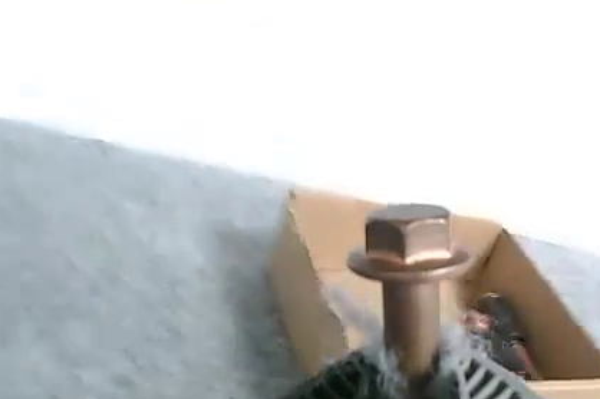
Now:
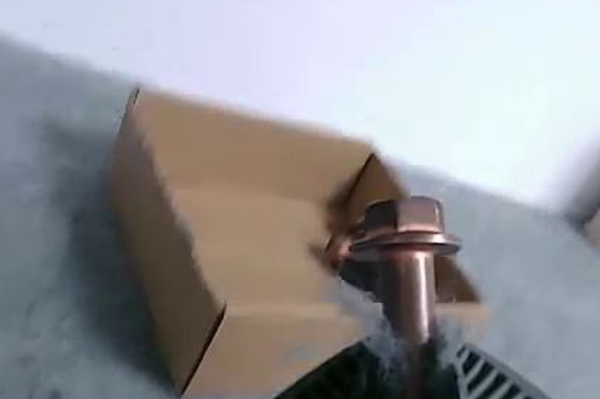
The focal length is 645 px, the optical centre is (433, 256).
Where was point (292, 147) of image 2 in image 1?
hidden
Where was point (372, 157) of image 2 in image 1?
[502, 234]
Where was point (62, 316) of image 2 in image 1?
[236, 395]
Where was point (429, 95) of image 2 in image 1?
[553, 167]
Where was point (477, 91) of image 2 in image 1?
out of view
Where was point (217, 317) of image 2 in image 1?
hidden
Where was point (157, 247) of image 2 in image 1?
[313, 332]
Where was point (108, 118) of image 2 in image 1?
[268, 212]
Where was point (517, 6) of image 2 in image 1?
out of view
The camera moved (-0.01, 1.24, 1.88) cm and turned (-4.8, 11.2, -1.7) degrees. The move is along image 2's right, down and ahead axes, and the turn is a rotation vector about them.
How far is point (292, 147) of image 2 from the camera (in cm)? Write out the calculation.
Same point in image 1: hidden, so can't triangulate
Depth ≈ 38.5 cm
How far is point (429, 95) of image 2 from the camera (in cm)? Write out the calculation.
Same point in image 1: (553, 167)
Lens distortion: small
With the camera's turn undone = (553, 167) rotated by (4.8, -11.2, 1.7) degrees = (430, 115)
Parallax in y = 115 − 95 = 20 px
Pixels from centre = 115 − 256 = -141 px
Depth = (focal length × move down − pixels from centre × move ahead) / parallax = (645 × 1.24 − (-141) × 1.88) / 20 = (799.8 − (-265.08)) / 20 = 1064.88 / 20 = 53.2 cm
